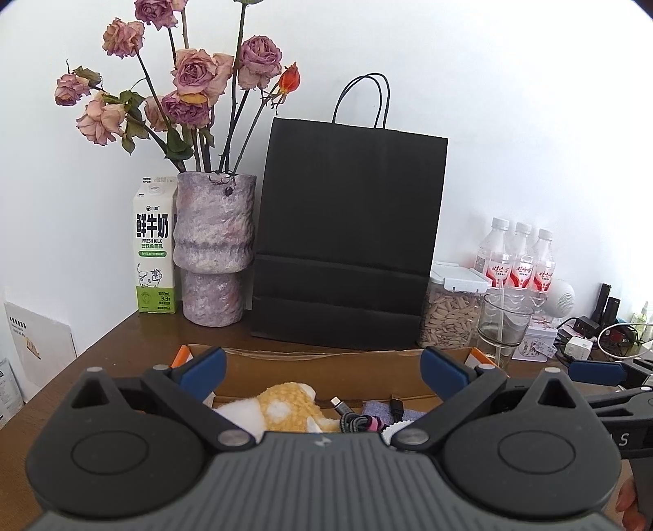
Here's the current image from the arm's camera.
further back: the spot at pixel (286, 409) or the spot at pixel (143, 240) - the spot at pixel (143, 240)
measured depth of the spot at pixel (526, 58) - 415 mm
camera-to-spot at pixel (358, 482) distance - 46 mm
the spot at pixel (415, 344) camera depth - 475 mm
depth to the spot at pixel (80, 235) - 543 mm
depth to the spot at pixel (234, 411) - 225 mm
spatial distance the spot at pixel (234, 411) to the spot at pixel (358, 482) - 210 mm
